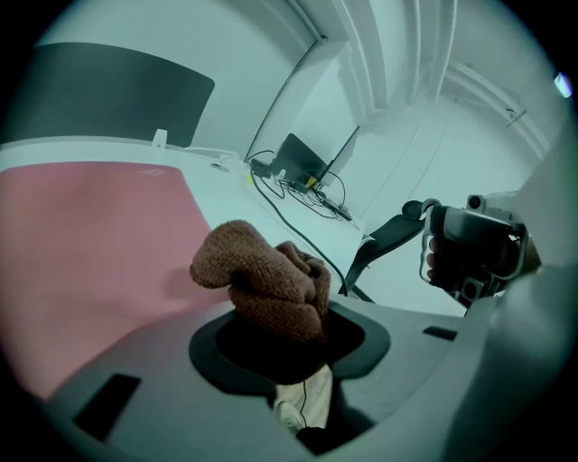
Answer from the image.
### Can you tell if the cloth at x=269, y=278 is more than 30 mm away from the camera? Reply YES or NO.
YES

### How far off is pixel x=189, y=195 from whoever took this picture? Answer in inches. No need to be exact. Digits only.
8

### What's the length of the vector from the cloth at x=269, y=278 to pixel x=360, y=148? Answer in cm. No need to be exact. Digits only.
175

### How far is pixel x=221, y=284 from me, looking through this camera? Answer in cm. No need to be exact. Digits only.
7

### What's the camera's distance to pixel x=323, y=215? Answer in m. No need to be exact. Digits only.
0.58

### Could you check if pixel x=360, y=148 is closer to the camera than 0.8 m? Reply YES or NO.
NO

